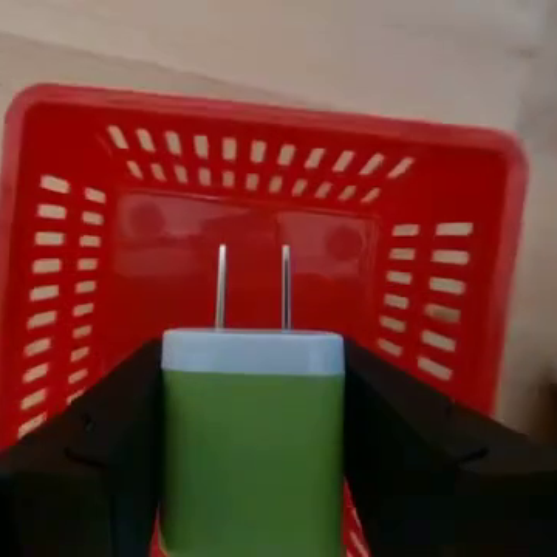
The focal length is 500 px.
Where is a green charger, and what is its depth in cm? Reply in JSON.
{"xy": [251, 441], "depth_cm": 8.3}
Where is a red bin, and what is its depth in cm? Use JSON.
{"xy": [68, 232], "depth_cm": 14.4}
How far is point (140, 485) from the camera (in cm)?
7.5
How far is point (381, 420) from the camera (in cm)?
7.8
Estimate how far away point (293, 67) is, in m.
0.161
